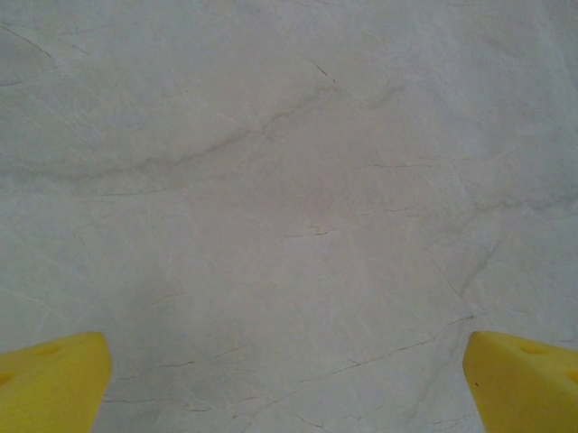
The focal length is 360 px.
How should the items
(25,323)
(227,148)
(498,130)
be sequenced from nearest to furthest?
(25,323) < (227,148) < (498,130)

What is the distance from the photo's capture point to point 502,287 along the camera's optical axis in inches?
10.24

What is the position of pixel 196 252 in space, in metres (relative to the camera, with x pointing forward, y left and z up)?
(0.189, 0.047, -0.018)

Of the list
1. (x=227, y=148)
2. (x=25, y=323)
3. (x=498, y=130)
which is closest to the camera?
(x=25, y=323)

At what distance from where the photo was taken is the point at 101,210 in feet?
0.582

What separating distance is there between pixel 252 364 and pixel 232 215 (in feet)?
0.267

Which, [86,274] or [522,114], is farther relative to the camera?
[522,114]

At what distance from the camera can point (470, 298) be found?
0.247 metres

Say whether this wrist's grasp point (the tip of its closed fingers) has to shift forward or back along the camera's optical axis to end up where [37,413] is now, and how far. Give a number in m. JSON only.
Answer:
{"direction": "back", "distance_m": 0.025}

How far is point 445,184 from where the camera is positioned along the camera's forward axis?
262 mm

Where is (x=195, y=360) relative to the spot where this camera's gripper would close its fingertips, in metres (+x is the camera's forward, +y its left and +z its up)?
(0.085, 0.045, -0.037)

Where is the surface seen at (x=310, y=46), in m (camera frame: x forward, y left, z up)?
(0.246, -0.018, 0.119)

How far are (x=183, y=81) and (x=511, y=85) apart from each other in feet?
0.945

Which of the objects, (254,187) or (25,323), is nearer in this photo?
(25,323)

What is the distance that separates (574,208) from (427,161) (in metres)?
0.163

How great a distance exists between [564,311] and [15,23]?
41.2 centimetres

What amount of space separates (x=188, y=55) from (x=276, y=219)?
0.112 metres

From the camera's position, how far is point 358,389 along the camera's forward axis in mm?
204

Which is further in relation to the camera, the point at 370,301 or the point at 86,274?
the point at 370,301

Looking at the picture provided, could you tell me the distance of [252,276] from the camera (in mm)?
197

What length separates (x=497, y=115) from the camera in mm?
300

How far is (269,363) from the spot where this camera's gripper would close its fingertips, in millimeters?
107

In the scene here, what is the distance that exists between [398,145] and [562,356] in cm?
19.8

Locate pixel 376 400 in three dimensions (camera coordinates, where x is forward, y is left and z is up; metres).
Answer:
(0.206, -0.054, -0.108)

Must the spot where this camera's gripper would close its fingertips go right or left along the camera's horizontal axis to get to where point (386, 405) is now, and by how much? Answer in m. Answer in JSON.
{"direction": "right", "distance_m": 0.060}

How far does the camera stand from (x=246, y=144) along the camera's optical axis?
0.213 metres

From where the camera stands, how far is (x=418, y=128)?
0.264 meters
